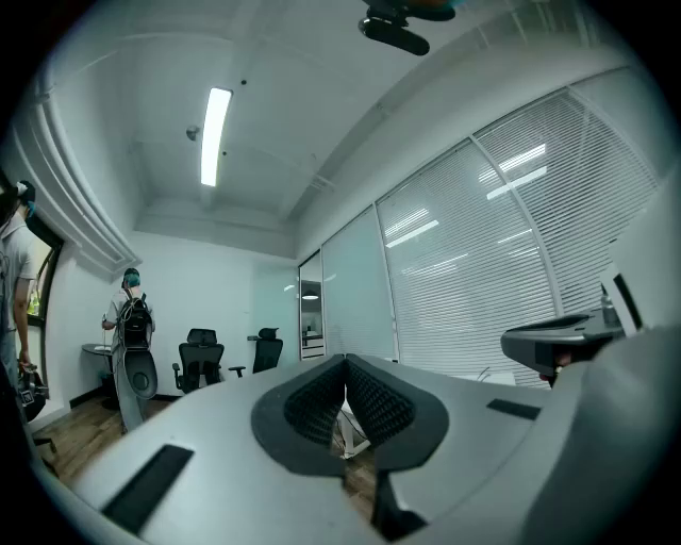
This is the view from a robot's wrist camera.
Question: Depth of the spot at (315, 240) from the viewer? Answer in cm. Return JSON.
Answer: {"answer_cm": 254.4}

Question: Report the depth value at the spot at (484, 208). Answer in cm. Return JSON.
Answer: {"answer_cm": 79.8}

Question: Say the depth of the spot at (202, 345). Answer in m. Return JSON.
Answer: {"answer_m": 1.360}

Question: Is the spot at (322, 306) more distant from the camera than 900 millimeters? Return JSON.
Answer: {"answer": true}

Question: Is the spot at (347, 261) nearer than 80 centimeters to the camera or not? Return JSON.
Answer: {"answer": false}

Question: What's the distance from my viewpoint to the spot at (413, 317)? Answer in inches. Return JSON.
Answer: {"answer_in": 45.6}

